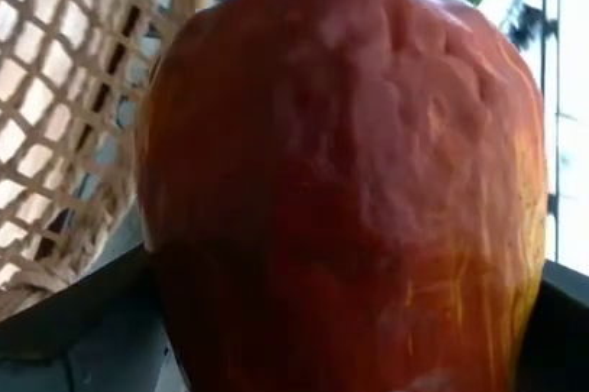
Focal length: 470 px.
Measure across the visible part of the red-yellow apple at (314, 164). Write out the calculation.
Real span ≈ 6.4 cm
Endpoints: (135, 164), (544, 164)
Span in the image = 544 − 135 = 409 px
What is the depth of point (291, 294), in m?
0.064
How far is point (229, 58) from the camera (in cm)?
6.7
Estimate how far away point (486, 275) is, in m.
0.067
